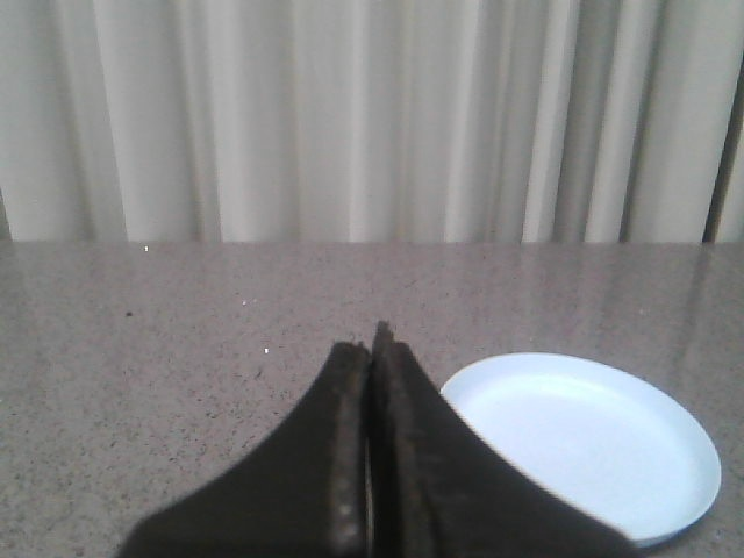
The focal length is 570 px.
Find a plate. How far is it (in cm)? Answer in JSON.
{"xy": [581, 442], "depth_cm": 41.3}
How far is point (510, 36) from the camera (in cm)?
69.8
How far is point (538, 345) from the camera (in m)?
0.535
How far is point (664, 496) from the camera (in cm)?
36.5
